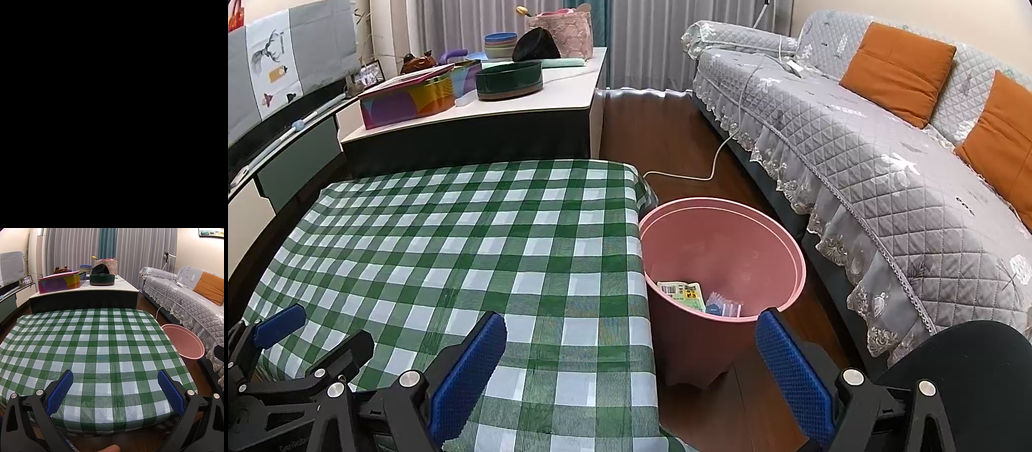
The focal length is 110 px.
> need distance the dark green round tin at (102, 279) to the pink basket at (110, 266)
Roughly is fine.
~50cm
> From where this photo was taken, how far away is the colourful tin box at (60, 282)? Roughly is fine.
~42cm
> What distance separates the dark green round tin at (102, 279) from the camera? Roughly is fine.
~48cm
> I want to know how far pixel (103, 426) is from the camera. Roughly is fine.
~14cm
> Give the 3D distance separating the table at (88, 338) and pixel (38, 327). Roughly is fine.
~24cm
